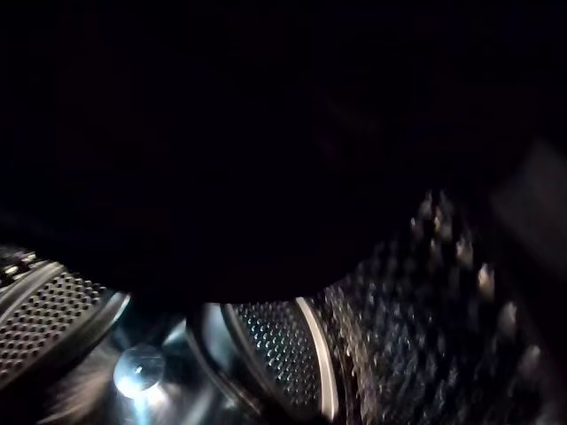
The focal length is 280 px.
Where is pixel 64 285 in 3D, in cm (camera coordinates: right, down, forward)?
(-10.6, 2.7, 13.1)

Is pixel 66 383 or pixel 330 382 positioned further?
pixel 330 382

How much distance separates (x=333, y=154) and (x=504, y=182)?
0.154 ft

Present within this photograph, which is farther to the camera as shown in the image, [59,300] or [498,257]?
[59,300]

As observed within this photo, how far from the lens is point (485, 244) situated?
0.266 feet

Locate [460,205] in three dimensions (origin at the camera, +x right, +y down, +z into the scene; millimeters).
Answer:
(52, -7, 84)

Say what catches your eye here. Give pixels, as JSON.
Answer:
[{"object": "perforated steel drum", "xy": [275, 355]}]

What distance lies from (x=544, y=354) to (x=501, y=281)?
0.258 feet

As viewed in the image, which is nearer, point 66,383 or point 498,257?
point 498,257

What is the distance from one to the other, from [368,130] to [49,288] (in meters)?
0.15

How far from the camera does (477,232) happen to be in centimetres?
8.2

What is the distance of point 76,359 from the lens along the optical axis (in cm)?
13.5

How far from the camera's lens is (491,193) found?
0.249 ft

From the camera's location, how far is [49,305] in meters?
0.13

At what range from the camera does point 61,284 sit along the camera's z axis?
130mm

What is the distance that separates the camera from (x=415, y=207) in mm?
78

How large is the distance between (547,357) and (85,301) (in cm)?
21.7

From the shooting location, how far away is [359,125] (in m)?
0.06
